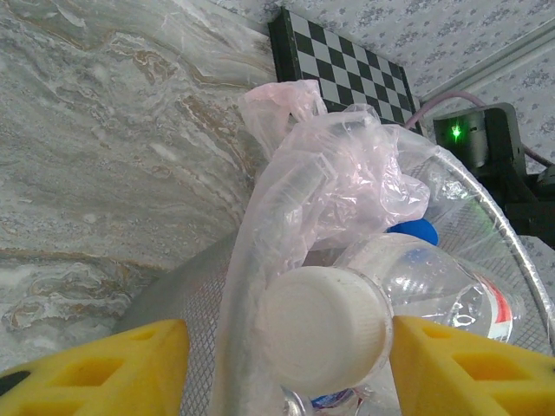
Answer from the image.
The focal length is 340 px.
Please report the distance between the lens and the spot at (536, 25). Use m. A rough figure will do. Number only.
0.71
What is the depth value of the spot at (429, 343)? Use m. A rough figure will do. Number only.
0.07
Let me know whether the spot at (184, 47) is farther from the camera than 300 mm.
yes
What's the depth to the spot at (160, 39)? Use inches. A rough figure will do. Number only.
18
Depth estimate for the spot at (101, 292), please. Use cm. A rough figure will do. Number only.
32
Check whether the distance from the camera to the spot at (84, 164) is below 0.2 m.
no
